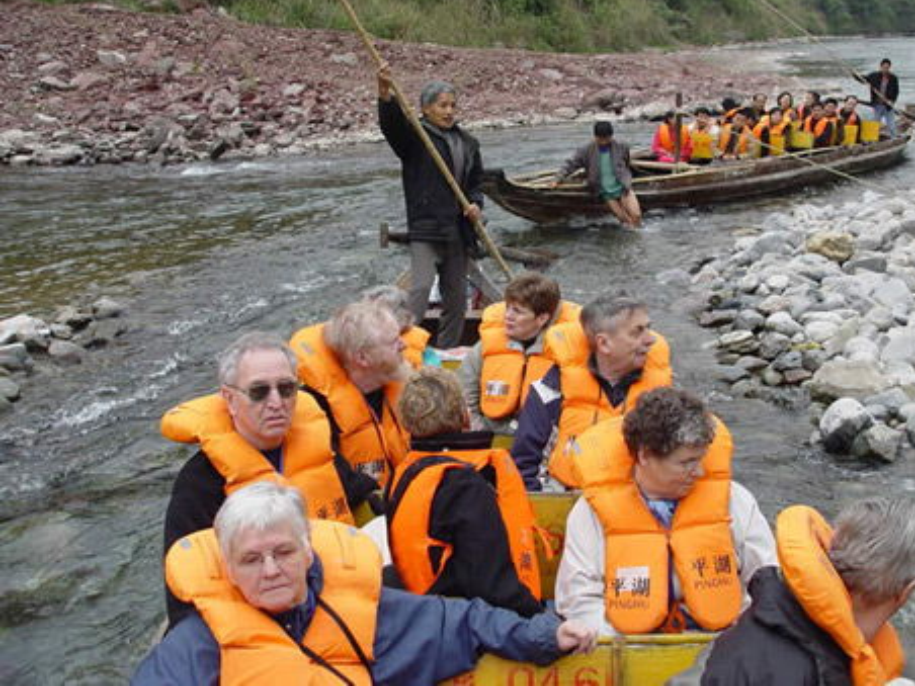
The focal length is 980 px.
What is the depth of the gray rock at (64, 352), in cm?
820.7
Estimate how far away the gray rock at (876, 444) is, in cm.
624.6
